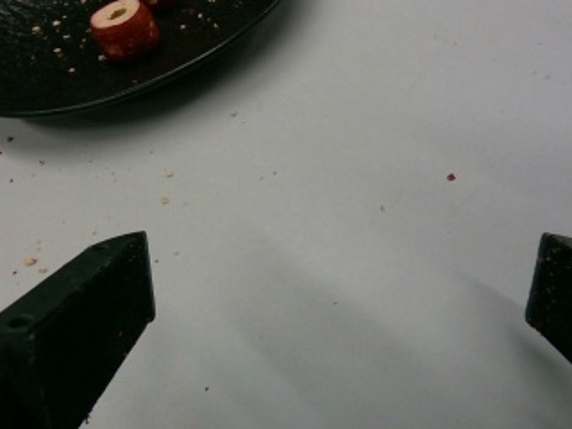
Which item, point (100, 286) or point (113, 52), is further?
point (113, 52)

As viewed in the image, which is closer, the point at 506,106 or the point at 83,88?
the point at 506,106

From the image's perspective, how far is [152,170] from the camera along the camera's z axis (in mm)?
166

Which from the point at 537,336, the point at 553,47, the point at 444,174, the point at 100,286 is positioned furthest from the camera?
the point at 553,47

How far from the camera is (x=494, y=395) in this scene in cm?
9.4

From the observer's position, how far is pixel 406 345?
0.346 feet

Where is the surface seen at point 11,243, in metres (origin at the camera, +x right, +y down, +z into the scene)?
(-0.110, 0.012, 0.160)

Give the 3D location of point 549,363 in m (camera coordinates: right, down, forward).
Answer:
(0.067, 0.038, 0.095)

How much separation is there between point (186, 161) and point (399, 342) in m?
0.110

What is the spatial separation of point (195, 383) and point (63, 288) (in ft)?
0.198

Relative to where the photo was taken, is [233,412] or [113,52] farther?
[113,52]

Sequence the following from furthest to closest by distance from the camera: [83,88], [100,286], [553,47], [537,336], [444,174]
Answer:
[83,88]
[553,47]
[444,174]
[537,336]
[100,286]

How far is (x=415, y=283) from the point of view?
0.114 m

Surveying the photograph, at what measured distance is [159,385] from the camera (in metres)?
0.115

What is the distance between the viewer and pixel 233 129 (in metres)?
0.170

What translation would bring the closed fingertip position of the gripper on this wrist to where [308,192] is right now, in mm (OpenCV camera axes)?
(-5, -15, 30)

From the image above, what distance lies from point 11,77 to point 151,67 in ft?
0.266

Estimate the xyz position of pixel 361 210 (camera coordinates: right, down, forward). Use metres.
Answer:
(0.026, -0.002, 0.133)

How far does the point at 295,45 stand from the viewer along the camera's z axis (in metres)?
0.194

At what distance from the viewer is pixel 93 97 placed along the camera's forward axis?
0.167 m

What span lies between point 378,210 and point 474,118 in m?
0.055

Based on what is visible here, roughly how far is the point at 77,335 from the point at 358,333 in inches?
2.86

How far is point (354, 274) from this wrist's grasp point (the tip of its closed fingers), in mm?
17

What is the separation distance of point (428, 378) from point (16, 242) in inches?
6.29

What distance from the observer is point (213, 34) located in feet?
0.611

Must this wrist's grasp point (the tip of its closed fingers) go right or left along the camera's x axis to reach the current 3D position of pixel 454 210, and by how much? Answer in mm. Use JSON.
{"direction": "right", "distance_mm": 42}

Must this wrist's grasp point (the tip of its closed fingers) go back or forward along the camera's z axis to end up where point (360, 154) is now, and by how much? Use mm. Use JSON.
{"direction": "forward", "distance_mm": 34}
